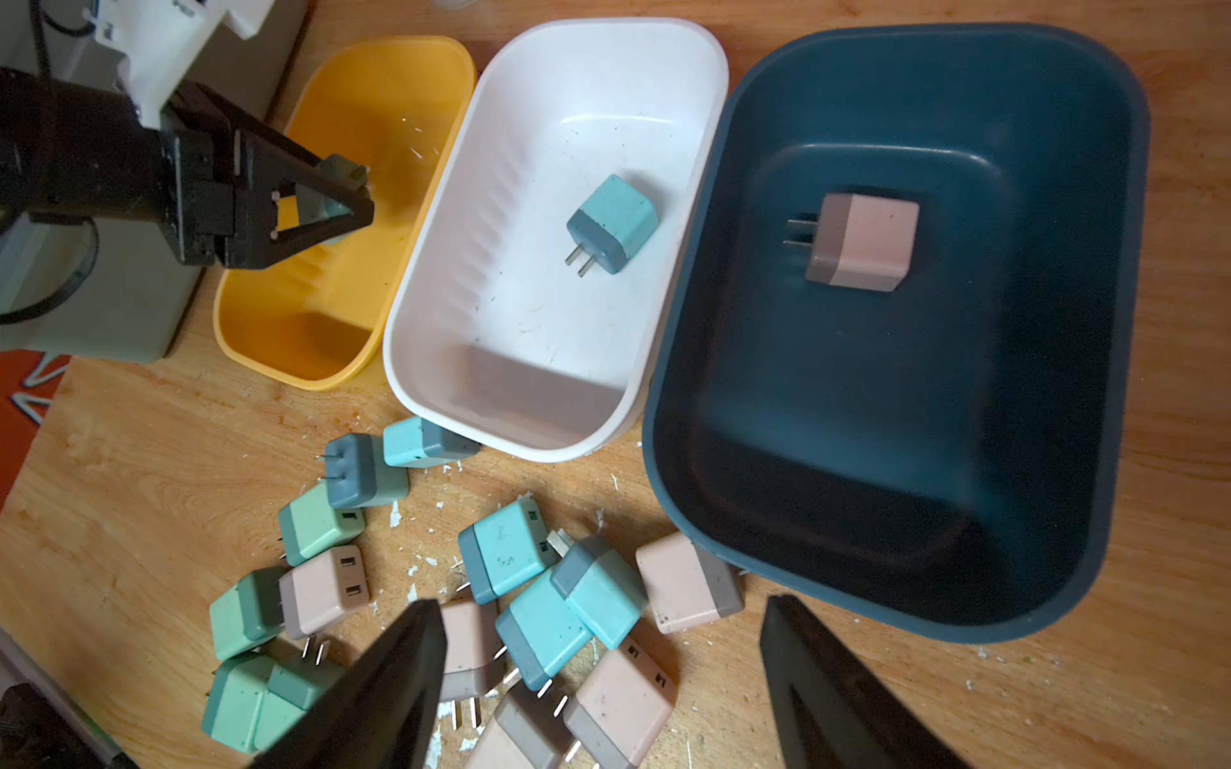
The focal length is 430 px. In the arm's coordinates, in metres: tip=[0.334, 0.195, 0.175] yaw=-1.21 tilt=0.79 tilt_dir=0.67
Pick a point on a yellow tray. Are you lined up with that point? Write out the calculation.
Yellow tray: at (301, 316)
Where the gripper would land if lowered vertically: (682, 557)
Offset right in the image ≈ -0.312 m
Offset up in the image ≈ 0.165 m
Image right, in the arm's axes = (cos(yaw), sin(yaw)) = (cos(-1.21), sin(-1.21)) = (0.353, -0.936)
Image up, in the arm's axes = (-sin(yaw), cos(yaw)) = (0.936, 0.353)
Move = offset right × image right + offset up × image up = -0.312 × (0.353, -0.936) + 0.165 × (0.936, 0.353) = (0.044, 0.350) m
Goal = tip + move = (0.334, 0.195) + (0.044, 0.350) = (0.378, 0.545) m
Length of the move = √(0.044² + 0.350²) = 0.353 m
Lined up (within 0.02 m)? 0.353 ≥ 0.02, so no
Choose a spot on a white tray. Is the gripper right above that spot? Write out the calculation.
White tray: at (519, 345)
Where the gripper would land if lowered vertically: (682, 557)
Offset right in the image ≈ -0.110 m
Offset up in the image ≈ 0.124 m
Image right, in the arm's axes = (cos(yaw), sin(yaw)) = (cos(-1.21), sin(-1.21)) = (0.353, -0.936)
Image up, in the arm's axes = (-sin(yaw), cos(yaw)) = (0.936, 0.353)
Move = offset right × image right + offset up × image up = -0.110 × (0.353, -0.936) + 0.124 × (0.936, 0.353) = (0.077, 0.147) m
Goal = tip + move = (0.334, 0.195) + (0.077, 0.147) = (0.411, 0.342) m
Length of the move = √(0.077² + 0.147²) = 0.166 m
Lined up (within 0.02 m)? 0.166 ≥ 0.02, so no
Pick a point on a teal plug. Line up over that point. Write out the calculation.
Teal plug: at (613, 222)
Where the gripper would land if lowered vertically: (682, 557)
Offset right in the image ≈ -0.034 m
Offset up in the image ≈ 0.183 m
Image right, in the arm's axes = (cos(yaw), sin(yaw)) = (cos(-1.21), sin(-1.21)) = (0.353, -0.936)
Image up, in the arm's axes = (-sin(yaw), cos(yaw)) = (0.936, 0.353)
Move = offset right × image right + offset up × image up = -0.034 × (0.353, -0.936) + 0.183 × (0.936, 0.353) = (0.159, 0.096) m
Goal = tip + move = (0.334, 0.195) + (0.159, 0.096) = (0.493, 0.291) m
Length of the move = √(0.159² + 0.096²) = 0.186 m
Lined up before moving (within 0.02 m)? 0.186 ≥ 0.02, so no
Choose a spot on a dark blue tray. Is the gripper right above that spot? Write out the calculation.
Dark blue tray: at (882, 441)
Where the gripper would land if lowered vertically: (682, 557)
Offset right in the image ≈ 0.104 m
Offset up in the image ≈ 0.054 m
Image right, in the arm's axes = (cos(yaw), sin(yaw)) = (cos(-1.21), sin(-1.21)) = (0.353, -0.936)
Image up, in the arm's axes = (-sin(yaw), cos(yaw)) = (0.936, 0.353)
Move = offset right × image right + offset up × image up = 0.104 × (0.353, -0.936) + 0.054 × (0.936, 0.353) = (0.087, -0.078) m
Goal = tip + move = (0.334, 0.195) + (0.087, -0.078) = (0.421, 0.117) m
Length of the move = √(0.087² + (-0.078)²) = 0.117 m
Lined up (within 0.02 m)? 0.117 ≥ 0.02, so no
